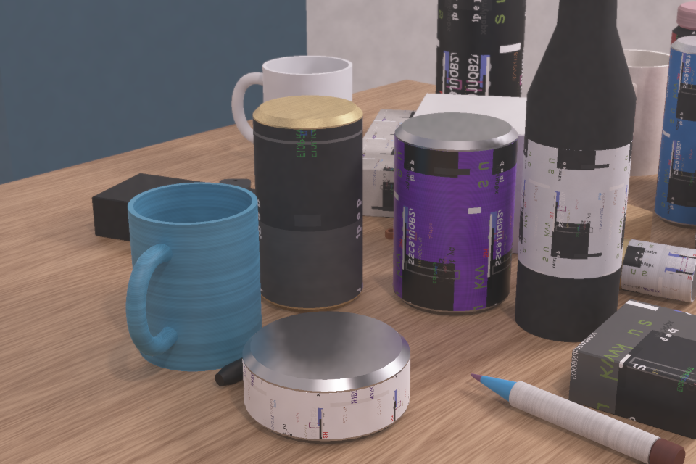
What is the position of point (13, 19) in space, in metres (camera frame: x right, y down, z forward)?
(-0.651, -0.414, 2.130)

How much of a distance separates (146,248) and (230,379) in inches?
3.26

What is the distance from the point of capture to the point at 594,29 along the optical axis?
1.908ft

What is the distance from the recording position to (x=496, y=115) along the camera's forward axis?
2.544 feet

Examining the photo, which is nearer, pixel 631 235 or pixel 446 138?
pixel 446 138

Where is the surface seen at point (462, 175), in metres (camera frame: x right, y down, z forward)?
(0.066, -0.032, 0.630)

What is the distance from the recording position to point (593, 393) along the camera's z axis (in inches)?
21.94

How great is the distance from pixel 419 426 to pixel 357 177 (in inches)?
6.80

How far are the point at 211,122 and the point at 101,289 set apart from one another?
1.89 m

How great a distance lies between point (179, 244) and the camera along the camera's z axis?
1.882ft

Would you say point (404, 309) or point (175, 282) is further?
point (404, 309)

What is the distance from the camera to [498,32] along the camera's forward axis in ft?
3.02

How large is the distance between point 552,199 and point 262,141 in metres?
0.17

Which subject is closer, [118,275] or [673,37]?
[118,275]

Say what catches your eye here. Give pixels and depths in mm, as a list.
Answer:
- marker (586,422): 527 mm

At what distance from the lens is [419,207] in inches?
25.41

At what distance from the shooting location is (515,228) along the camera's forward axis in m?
0.75

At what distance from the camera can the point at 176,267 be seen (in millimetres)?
578
